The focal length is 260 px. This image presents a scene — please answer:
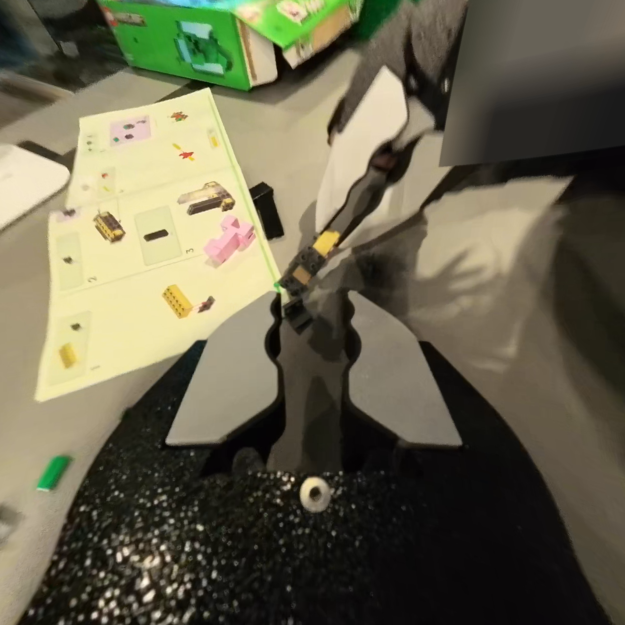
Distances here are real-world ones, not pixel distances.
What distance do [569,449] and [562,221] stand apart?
185 millimetres

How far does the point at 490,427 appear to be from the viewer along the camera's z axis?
0.066 m

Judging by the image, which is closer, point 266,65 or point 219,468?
point 219,468

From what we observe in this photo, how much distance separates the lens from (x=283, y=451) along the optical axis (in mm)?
150

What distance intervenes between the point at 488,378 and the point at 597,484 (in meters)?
0.067

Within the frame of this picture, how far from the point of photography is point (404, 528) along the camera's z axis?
4.6 cm

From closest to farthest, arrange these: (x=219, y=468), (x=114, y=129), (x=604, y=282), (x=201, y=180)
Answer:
1. (x=219, y=468)
2. (x=604, y=282)
3. (x=201, y=180)
4. (x=114, y=129)

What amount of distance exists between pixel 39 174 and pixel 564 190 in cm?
54.3

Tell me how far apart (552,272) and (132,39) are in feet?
2.079

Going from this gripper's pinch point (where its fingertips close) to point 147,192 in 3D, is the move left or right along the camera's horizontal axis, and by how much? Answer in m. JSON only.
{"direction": "left", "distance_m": 0.157}

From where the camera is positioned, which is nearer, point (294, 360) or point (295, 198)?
point (294, 360)

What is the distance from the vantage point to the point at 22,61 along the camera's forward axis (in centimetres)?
241.8

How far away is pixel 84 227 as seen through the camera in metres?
0.231

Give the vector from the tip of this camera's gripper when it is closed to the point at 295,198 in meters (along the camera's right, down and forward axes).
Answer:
(-0.017, -0.102, 0.113)

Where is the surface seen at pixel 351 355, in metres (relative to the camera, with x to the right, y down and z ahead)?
(0.016, 0.017, 0.105)

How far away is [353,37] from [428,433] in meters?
0.631

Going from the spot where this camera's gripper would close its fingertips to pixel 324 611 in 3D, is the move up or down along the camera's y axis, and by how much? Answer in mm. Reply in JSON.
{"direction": "down", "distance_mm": 52}

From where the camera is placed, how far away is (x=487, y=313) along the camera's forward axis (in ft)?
0.609

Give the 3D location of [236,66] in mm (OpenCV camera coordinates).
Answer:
(-101, -328, 349)

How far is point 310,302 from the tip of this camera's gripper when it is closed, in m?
0.055

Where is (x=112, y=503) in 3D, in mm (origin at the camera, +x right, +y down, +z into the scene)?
(-39, 37, 52)

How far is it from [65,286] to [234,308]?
14.3 centimetres

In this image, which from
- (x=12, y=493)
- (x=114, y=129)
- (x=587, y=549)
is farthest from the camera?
(x=114, y=129)

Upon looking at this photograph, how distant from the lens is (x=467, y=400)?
7.3cm

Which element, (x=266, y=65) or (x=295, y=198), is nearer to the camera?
(x=295, y=198)

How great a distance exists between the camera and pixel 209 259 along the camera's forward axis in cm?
22.3

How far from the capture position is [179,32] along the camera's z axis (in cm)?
35.4
